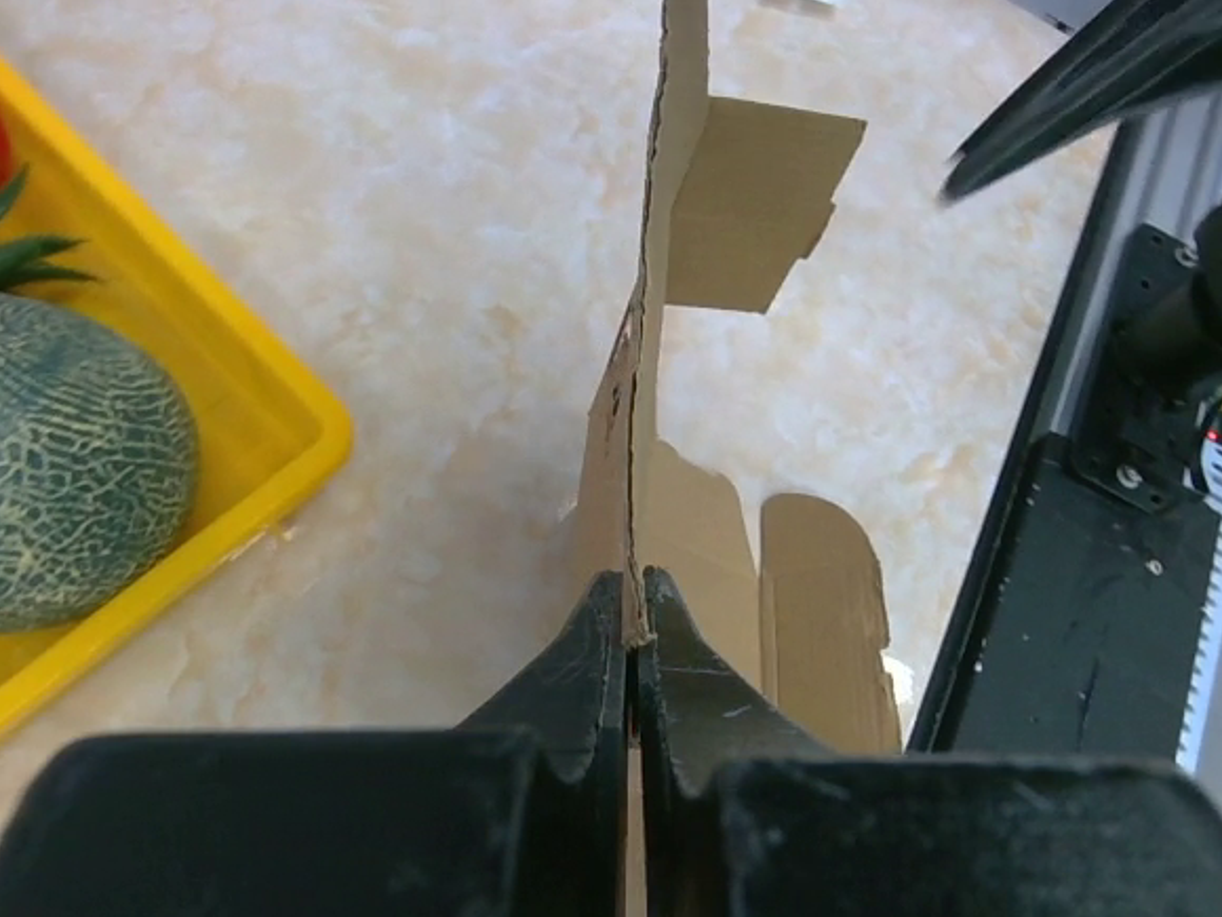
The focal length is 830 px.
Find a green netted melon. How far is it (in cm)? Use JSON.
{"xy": [68, 431], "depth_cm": 25.6}
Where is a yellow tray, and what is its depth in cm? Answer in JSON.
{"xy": [274, 431], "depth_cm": 37.8}
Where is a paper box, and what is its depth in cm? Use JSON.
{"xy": [742, 173], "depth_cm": 28.5}
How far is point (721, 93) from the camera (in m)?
0.505
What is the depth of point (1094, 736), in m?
0.411
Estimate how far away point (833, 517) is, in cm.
42.7
